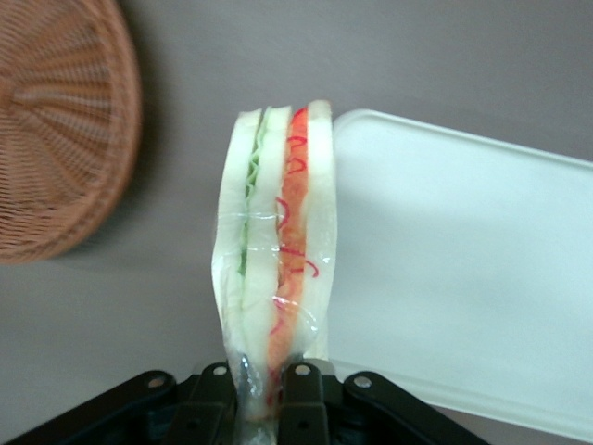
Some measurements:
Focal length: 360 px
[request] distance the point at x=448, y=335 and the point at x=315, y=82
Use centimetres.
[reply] ~27.2 centimetres.
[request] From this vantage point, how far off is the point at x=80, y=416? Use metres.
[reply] ~0.095 metres.
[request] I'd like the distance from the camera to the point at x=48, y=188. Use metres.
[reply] ~0.332 metres.
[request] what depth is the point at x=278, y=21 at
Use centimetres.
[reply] ~29.3 centimetres.
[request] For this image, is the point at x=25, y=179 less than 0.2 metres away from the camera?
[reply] No.
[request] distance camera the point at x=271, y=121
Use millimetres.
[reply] ~176 millimetres.
